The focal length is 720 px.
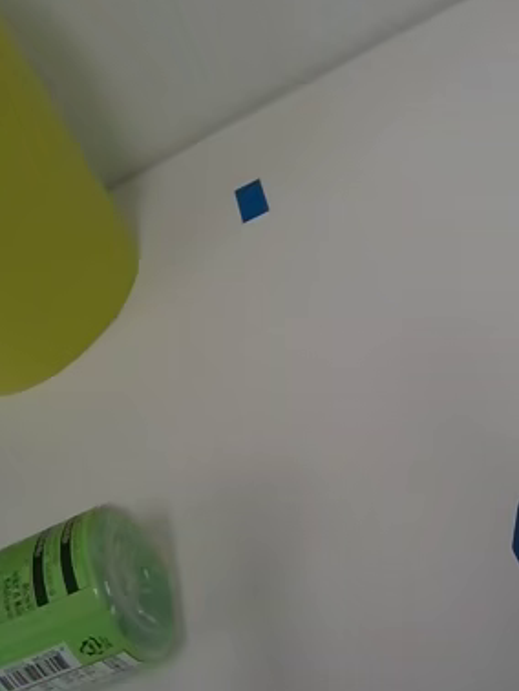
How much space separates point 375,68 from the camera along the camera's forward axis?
50.9cm

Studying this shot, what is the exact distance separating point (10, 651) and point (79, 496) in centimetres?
11.6

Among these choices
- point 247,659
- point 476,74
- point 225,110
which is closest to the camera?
point 247,659

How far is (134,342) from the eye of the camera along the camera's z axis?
433mm

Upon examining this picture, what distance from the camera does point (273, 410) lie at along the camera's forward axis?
35.6cm

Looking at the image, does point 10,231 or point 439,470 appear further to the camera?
point 10,231

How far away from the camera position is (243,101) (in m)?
0.543

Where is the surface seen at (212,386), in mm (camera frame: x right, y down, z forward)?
(-25, 22, 383)

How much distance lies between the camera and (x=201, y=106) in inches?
21.23

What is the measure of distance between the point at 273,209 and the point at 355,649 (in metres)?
0.275

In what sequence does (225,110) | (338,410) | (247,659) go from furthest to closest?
(225,110) → (338,410) → (247,659)

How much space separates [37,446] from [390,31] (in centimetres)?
38.7

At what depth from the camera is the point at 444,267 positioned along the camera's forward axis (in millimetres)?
367

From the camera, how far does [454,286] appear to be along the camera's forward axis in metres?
0.357

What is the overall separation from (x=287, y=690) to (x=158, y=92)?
0.413 metres

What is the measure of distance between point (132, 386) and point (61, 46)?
25.0 centimetres

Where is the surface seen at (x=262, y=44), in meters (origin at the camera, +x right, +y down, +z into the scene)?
(0.002, -0.219, 0.516)

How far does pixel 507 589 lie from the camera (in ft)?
0.855

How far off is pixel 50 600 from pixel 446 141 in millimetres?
329

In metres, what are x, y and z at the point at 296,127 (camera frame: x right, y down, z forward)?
(0.026, -0.155, 0.504)

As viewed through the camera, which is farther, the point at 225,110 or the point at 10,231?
the point at 225,110

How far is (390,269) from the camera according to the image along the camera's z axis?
382 millimetres
